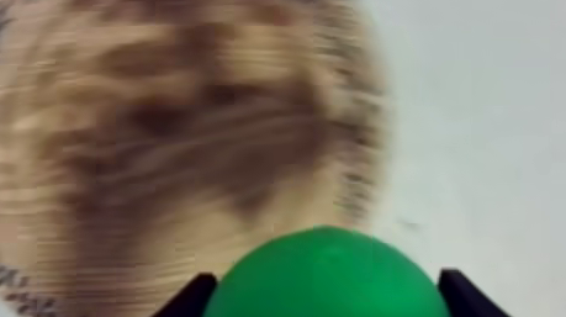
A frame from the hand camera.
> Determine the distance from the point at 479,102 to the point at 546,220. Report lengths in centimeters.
about 13.1 centimeters
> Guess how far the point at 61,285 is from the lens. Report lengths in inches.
about 11.3 inches
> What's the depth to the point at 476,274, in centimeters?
about 36.5 centimeters
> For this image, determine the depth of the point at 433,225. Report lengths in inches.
about 13.8 inches
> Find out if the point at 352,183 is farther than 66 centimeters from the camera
nope
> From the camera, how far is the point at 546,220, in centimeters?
about 37.6 centimeters
